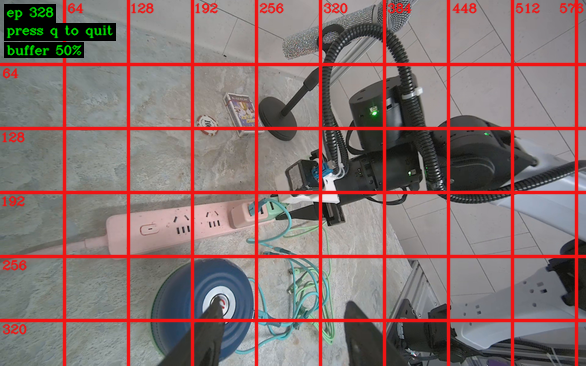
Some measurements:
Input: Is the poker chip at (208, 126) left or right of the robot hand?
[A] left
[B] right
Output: A
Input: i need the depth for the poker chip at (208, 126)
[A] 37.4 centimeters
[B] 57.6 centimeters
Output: A
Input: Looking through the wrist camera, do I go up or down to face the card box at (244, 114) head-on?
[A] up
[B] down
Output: A
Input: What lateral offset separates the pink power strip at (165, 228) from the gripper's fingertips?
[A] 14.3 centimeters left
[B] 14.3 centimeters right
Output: A
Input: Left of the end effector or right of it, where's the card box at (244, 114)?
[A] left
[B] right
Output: A
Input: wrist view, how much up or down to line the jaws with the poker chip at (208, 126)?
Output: 1.9 centimeters up
